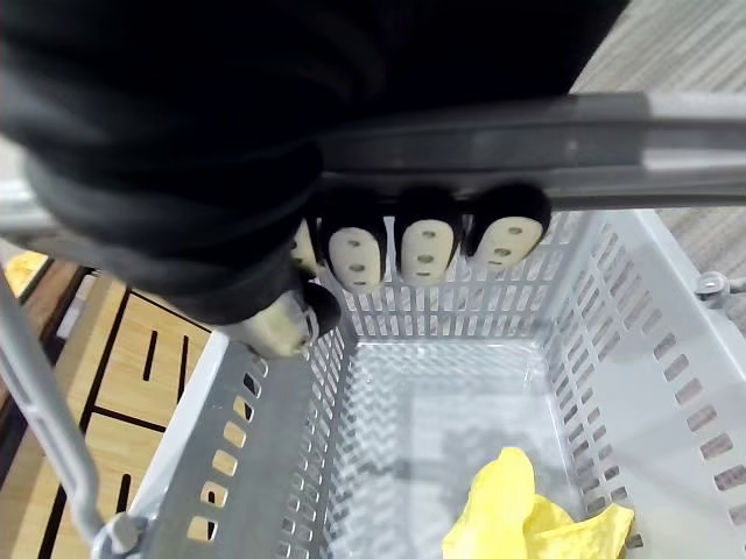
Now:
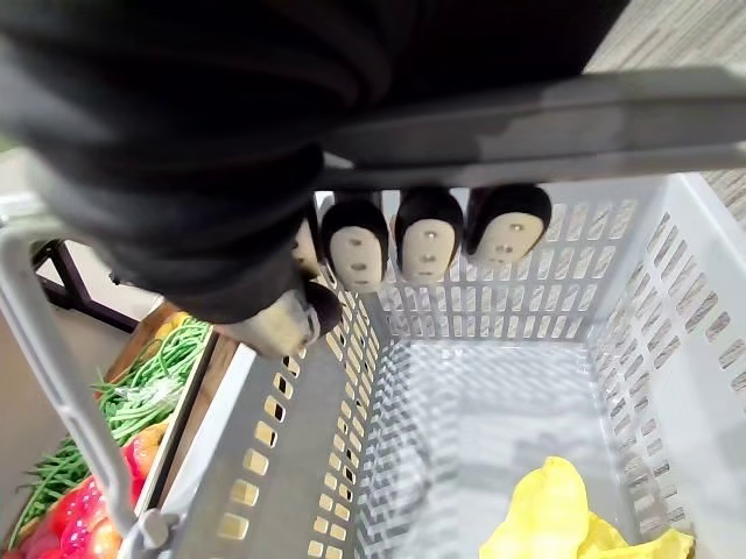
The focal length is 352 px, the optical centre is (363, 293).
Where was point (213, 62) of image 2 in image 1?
on the gripper
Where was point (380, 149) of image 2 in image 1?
on the gripper
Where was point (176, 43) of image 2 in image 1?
on the gripper
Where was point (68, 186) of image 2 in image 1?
on the gripper
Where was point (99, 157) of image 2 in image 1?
on the gripper
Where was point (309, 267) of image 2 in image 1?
on the gripper
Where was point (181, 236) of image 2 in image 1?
on the gripper
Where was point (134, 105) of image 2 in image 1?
on the gripper
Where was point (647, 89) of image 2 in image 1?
moved
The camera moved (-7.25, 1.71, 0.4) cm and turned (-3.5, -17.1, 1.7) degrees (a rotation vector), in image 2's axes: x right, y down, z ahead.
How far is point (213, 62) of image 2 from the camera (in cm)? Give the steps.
In image 1: it moves with the camera, so can't triangulate
Depth by eye ≈ 4.2 cm
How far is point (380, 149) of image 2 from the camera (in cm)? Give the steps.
In image 1: it moves with the camera, so can't triangulate
Depth by eye ≈ 7.3 cm
